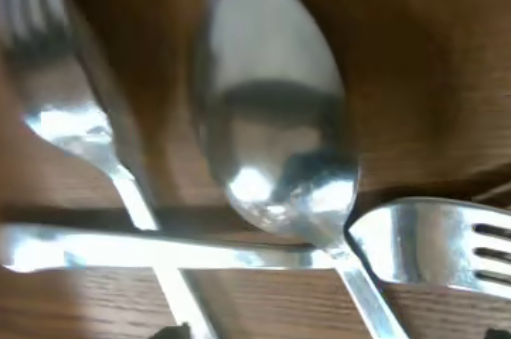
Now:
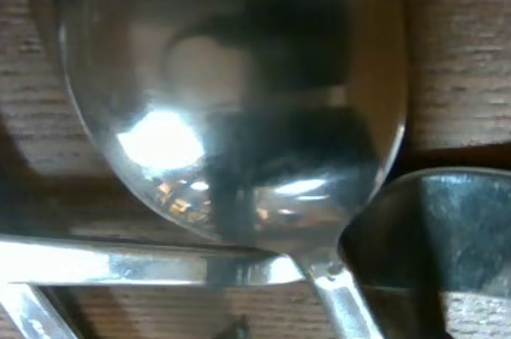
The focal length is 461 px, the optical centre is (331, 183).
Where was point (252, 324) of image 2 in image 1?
[305, 308]
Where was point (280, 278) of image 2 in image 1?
[317, 265]
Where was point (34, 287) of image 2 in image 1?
[181, 275]
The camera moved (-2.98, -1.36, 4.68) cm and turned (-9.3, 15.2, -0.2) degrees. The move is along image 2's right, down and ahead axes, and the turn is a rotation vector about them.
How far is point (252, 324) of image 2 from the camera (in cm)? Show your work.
Same point in image 1: (305, 308)
Lens distortion: small
With the camera's turn undone = (305, 308) rotated by (9.3, -15.2, 0.2) degrees = (180, 234)
Shift in y = 234 − 324 = -90 px
Pixels from centre = 234 − 183 = 51 px
Depth = (focal length × move down − pixels from centre × move ahead) ÷ shift = (461 × (-1.36) − 51 × 4.68) ÷ (-90) = (-626.96 − 238.68) ÷ (-90) = -865.64 ÷ (-90) = 9.6 cm
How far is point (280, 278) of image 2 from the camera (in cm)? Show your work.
Same point in image 1: (317, 265)
Lens distortion: small
With the camera's turn undone = (317, 265) rotated by (9.3, -15.2, 0.2) degrees = (191, 191)
Shift in x = 191 − 280 = -89 px
Pixels from centre = 191 − 331 = -140 px
Depth = (focal length × move right − pixels from centre × move ahead) ÷ shift = (461 × (-2.98) − (-140) × 4.68) ÷ (-89) = (-1373.78 − (-655.2)) ÷ (-89) = -718.58 ÷ (-89) = 8.1 cm
